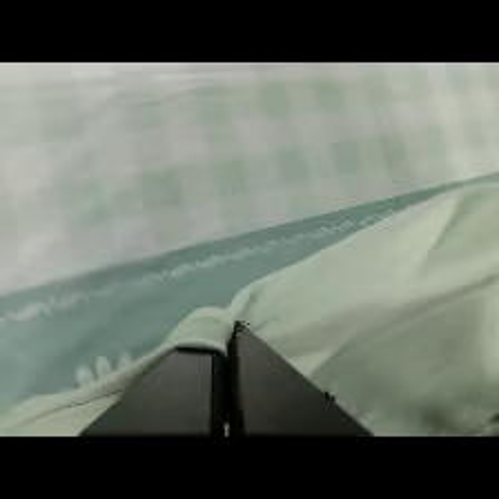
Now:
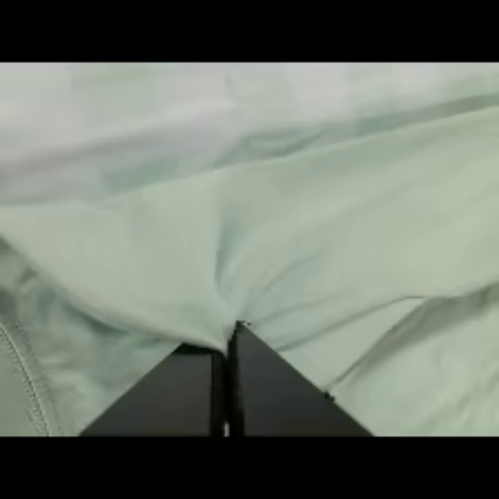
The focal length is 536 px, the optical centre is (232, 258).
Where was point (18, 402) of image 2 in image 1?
out of view
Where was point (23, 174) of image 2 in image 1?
out of view
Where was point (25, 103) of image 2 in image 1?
out of view
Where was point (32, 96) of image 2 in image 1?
out of view
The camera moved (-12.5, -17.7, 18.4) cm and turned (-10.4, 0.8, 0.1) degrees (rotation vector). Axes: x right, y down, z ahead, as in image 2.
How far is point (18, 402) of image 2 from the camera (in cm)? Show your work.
Match in image 1: out of view, so can't triangulate
Depth by eye ≈ 22.5 cm
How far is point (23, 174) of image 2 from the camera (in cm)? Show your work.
Match in image 1: out of view, so can't triangulate
Depth by eye ≈ 23.2 cm
